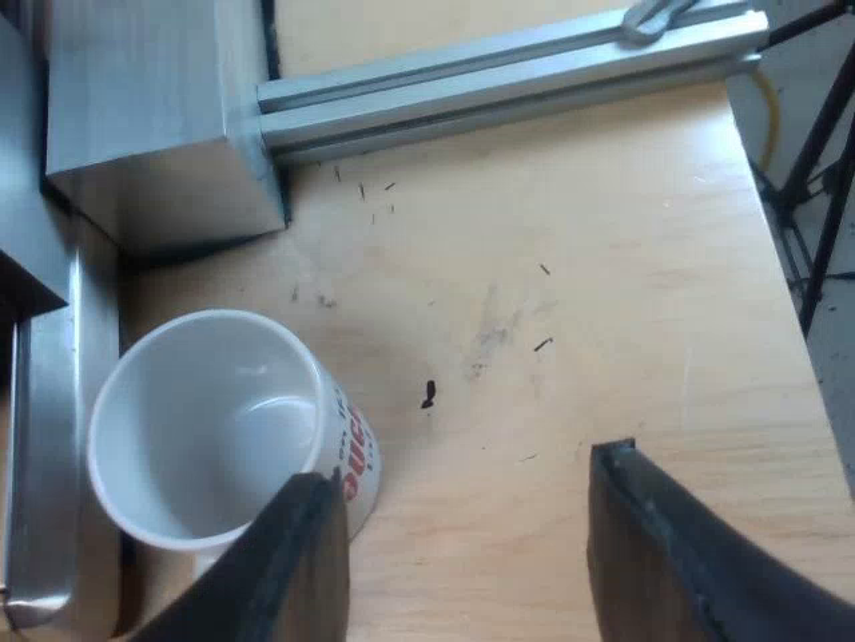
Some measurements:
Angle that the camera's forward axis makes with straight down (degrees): 23
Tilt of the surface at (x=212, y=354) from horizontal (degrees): 87
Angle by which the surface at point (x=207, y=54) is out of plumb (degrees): 85
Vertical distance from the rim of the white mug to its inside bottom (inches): 3.7
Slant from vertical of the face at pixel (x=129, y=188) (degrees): 1
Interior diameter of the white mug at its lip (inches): 2.9
